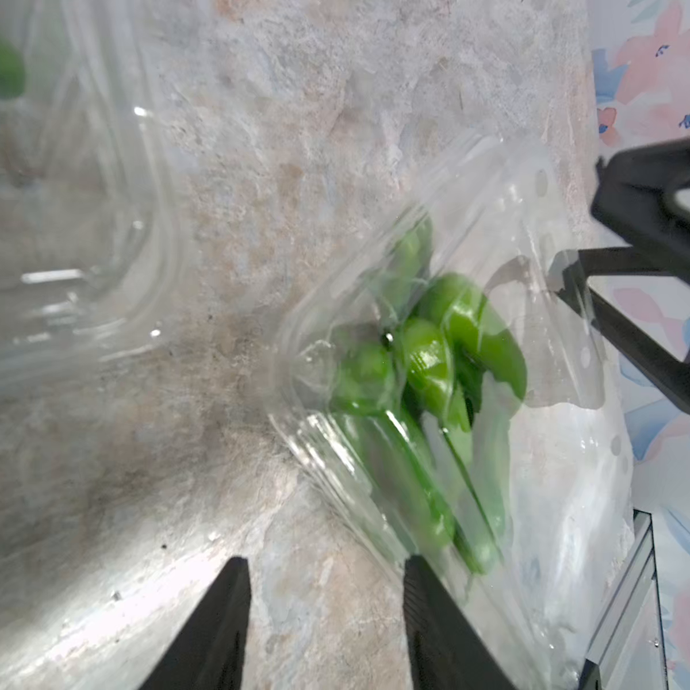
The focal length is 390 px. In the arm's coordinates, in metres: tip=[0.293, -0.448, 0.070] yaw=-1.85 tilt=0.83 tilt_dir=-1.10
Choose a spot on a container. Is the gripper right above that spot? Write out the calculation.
Container: pixel (12, 219)
Going straight down, the gripper lands at: (237, 513)
Offset right in the image ≈ -0.064 m
Offset up in the image ≈ 0.082 m
Image right, in the arm's axes = (cos(yaw), sin(yaw)) = (cos(-1.85), sin(-1.85)) = (-0.276, -0.961)
Image up, in the arm's axes = (-sin(yaw), cos(yaw)) = (0.961, -0.276)
Move = offset right × image right + offset up × image up = -0.064 × (-0.276, -0.961) + 0.082 × (0.961, -0.276) = (0.096, 0.039) m
Target = tip + move = (0.293, -0.448) + (0.096, 0.039) = (0.389, -0.409) m
Distance to move = √(0.096² + 0.039²) = 0.104 m
Lined up (within 0.02 m)? 0.104 ≥ 0.02, so no
